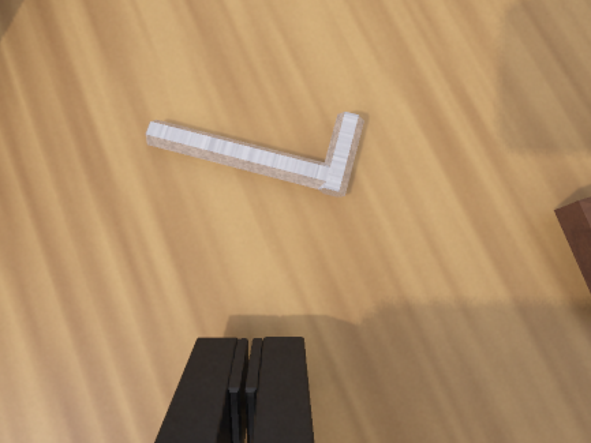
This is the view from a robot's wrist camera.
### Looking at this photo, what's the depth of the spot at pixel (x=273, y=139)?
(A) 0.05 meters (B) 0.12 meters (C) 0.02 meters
(B)

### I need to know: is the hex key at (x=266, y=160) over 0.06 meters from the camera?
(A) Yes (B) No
(A)

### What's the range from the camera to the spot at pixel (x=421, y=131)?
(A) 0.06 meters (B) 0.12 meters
(B)

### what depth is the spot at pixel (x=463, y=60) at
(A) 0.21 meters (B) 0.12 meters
(B)

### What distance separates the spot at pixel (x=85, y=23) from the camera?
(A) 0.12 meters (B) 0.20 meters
(A)

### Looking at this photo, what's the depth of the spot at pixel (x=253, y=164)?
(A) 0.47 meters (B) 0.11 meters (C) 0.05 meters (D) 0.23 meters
(B)

